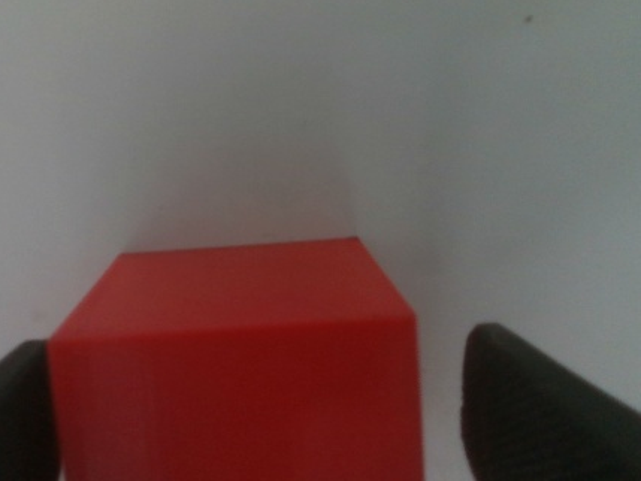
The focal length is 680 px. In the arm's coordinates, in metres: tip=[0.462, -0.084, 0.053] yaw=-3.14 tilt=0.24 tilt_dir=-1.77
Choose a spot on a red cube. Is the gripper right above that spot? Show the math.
Red cube: pixel (235, 371)
Spot straight below the gripper: (268, 388)
Gap right in the picture ≈ -0.006 m
Gap up in the picture ≈ 0.011 m
Picture right, in the arm's axes = (cos(yaw), sin(yaw)) = (cos(-3.14), sin(-3.14)) = (-1.000, -0.002)
Picture up, in the arm's axes = (-sin(yaw), cos(yaw)) = (0.002, -1.000)
Move = gap right * picture right + gap up * picture up = -0.006 * (-1.000, -0.002) + 0.011 * (0.002, -1.000) = (0.006, -0.011) m
Target = tip + move = (0.462, -0.084) + (0.006, -0.011) = (0.468, -0.095) m
Distance to move = sqrt(0.006^2 + (-0.011)^2) = 0.013 m
Lined up (within 0.02 m)? 0.013 < 0.02, so yes
